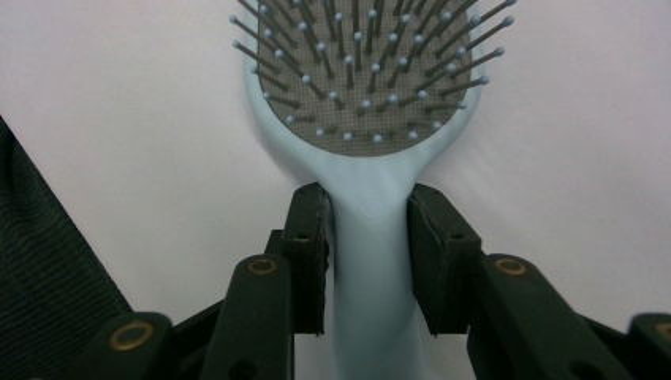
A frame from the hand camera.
The surface at <173, 258> or the hairbrush at <364, 95>: which one is nearer the camera? It may not be in the frame, in which case answer "null". the hairbrush at <364, 95>
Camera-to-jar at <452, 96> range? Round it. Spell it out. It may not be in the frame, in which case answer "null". null
Please compute the straight-line distance between the surface at <402, 265> and the surface at <285, 250>. Roughly is fine. Spell it out. thirty-five millimetres
